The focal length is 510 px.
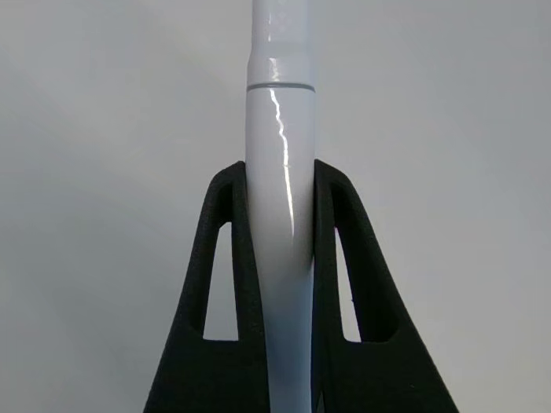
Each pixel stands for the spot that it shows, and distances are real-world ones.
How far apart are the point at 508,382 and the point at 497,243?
0.191 ft

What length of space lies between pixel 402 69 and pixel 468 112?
0.04 metres

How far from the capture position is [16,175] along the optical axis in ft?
0.72

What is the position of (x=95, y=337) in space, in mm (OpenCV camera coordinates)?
(-75, 55, 205)

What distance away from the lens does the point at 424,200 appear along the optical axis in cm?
23.4

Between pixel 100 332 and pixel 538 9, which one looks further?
pixel 538 9

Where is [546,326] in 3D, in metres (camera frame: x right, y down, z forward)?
(0.114, 0.051, 0.227)

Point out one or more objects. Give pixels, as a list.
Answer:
- black marker [281, 154]

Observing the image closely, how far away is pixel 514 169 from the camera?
0.25 metres

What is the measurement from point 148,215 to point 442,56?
16.4 cm

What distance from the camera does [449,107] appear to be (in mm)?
251

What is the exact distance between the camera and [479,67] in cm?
26.0

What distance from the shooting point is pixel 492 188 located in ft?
0.79

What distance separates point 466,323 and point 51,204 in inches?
7.35

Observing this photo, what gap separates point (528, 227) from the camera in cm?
23.8

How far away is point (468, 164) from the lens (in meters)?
0.24
